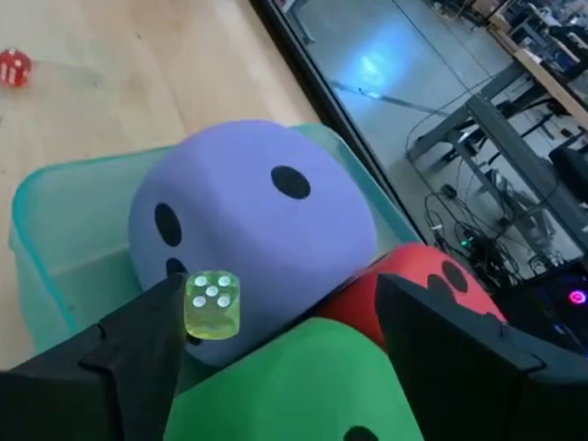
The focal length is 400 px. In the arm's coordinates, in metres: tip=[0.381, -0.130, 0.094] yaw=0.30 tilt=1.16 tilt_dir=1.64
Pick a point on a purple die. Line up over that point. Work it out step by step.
Purple die: at (241, 221)
Where the gripper would land: (162, 395)
Offset right in the picture ≈ -0.007 m, after correcting for the viewing angle (in raw pixels, the point is right of the landing spot)
Offset up in the picture ≈ 0.031 m
Picture right, in the arm's axes = (cos(yaw), sin(yaw)) = (cos(0.30), sin(0.30)) = (0.955, 0.296)
Picture up, in the arm's axes = (-sin(yaw), cos(yaw)) = (-0.296, 0.955)
Move = offset right * picture right + offset up * picture up = -0.007 * (0.955, 0.296) + 0.031 * (-0.296, 0.955) = (-0.016, 0.028) m
New position = tip + move = (0.381, -0.130) + (-0.016, 0.028) = (0.365, -0.102) m
Distance to move = sqrt((-0.016)^2 + 0.028^2) = 0.032 m
Lined up already (within 0.02 m)? 0.032 >= 0.02, so no
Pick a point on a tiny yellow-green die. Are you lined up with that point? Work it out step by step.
Tiny yellow-green die: at (212, 304)
Where the gripper would land: (162, 395)
Offset right in the picture ≈ -0.016 m, after correcting for the viewing angle (in raw pixels, the point is right of the landing spot)
Offset up in the picture ≈ -0.005 m, after correcting for the viewing angle (in raw pixels, the point is above the landing spot)
Picture right, in the arm's axes = (cos(yaw), sin(yaw)) = (cos(0.30), sin(0.30)) = (0.955, 0.296)
Picture up, in the arm's axes = (-sin(yaw), cos(yaw)) = (-0.296, 0.955)
Move = offset right * picture right + offset up * picture up = -0.016 * (0.955, 0.296) + (-0.005) * (-0.296, 0.955) = (-0.014, -0.010) m
New position = tip + move = (0.381, -0.130) + (-0.014, -0.010) = (0.367, -0.140) m
Distance to move = sqrt((-0.014)^2 + (-0.010)^2) = 0.017 m
Lined up (within 0.02 m)? 0.017 < 0.02, so yes
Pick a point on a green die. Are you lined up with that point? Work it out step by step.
Green die: at (277, 386)
Where the gripper would land: (162, 395)
Offset right in the picture ≈ 0.011 m
Offset up in the picture ≈ -0.018 m, after correcting for the viewing angle (in raw pixels, the point is above the landing spot)
Picture right, in the arm's axes = (cos(yaw), sin(yaw)) = (cos(0.30), sin(0.30)) = (0.955, 0.296)
Picture up, in the arm's axes = (-sin(yaw), cos(yaw)) = (-0.296, 0.955)
Move = offset right * picture right + offset up * picture up = 0.011 * (0.955, 0.296) + (-0.018) * (-0.296, 0.955) = (0.016, -0.014) m
New position = tip + move = (0.381, -0.130) + (0.016, -0.014) = (0.397, -0.144) m
Distance to move = sqrt(0.016^2 + (-0.014)^2) = 0.021 m
Lined up (within 0.02 m)? 0.021 >= 0.02, so no
